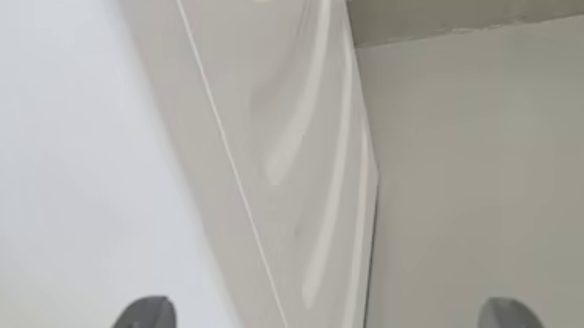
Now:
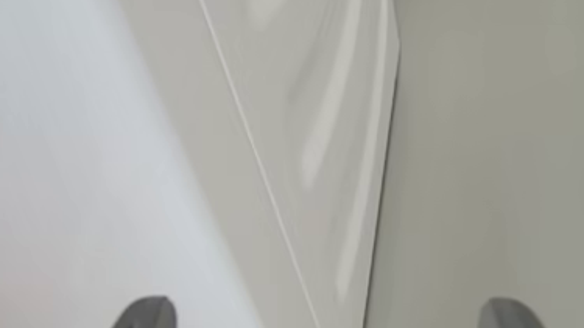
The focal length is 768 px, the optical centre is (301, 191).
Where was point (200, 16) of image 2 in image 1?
[234, 183]
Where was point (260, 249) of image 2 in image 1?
out of view
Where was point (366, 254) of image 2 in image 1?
out of view
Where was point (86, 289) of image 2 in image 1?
out of view
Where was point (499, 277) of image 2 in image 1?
out of view
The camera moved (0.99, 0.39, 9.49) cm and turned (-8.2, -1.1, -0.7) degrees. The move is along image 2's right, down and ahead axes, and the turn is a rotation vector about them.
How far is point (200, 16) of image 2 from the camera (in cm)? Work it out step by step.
In image 1: (234, 183)
Lens distortion: small
Without the rotation = (234, 183) rotated by (8.2, 1.1, 0.7) degrees = (249, 72)
Shift in y = 72 - 16 = 56 px
Pixels from centre = 72 - 191 = -119 px
Depth = (focal length · move down - pixels from centre · move ahead) / shift = (768 · 0.39 - (-119) · 9.49) / 56 = (299.52 - (-1129.31)) / 56 = 1428.83 / 56 = 25.5 cm
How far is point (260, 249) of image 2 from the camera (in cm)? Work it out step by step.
In image 1: out of view, so can't triangulate
Estimated depth ≈ 30.6 cm
